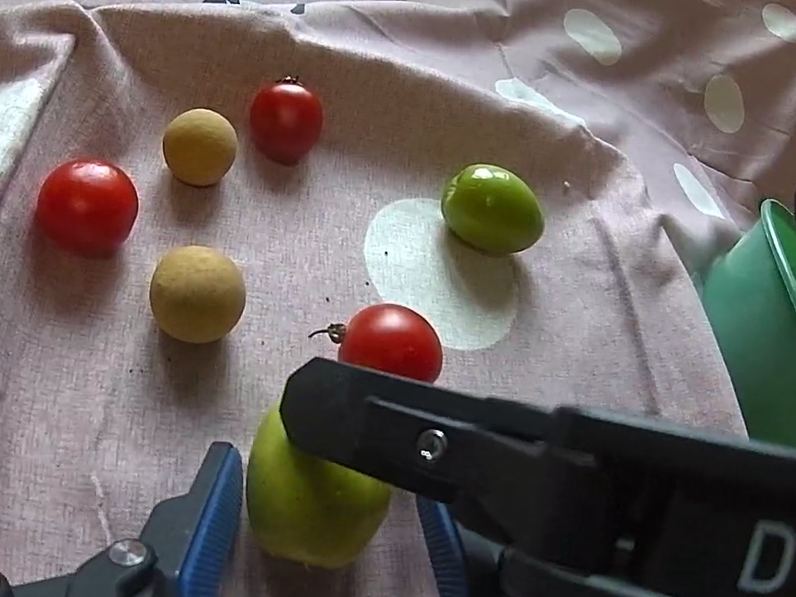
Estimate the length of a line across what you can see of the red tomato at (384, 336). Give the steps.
Real size ≈ 2.8 cm
Edges: (346, 327), (442, 350)
Apparent size = √((442 − 346)² + (350 − 327)²) = 99 px
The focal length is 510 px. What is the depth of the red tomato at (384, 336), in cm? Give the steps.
Distance from the camera = focal length × real size / apparent size = 510 × 2.8 / 99 = 14.4 cm
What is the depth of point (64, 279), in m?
0.130
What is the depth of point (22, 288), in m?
0.118
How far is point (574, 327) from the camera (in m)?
0.197
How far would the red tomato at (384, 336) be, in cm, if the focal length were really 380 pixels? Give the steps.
Distance from the camera = focal length × real size / apparent size = 380 × 2.8 / 99 = 10.7 cm
